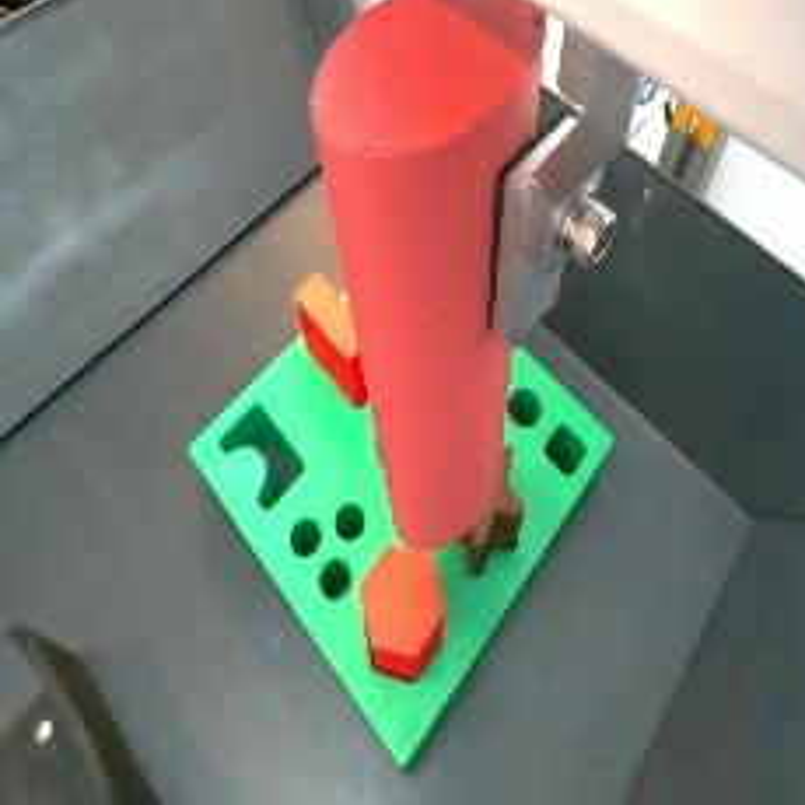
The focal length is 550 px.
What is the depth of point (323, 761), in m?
0.369
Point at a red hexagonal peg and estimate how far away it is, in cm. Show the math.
Location: (404, 600)
Edge pixels: (365, 614), (442, 614)
Span in the image = 442 − 365 = 77 px
Actual span ≈ 4.4 cm
Distance = focal length × actual span ÷ span in the image = 550 × 4.4 ÷ 77 = 31.4 cm
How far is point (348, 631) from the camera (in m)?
0.356
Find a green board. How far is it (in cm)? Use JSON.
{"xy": [292, 460], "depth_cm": 43.8}
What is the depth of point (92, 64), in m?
0.486
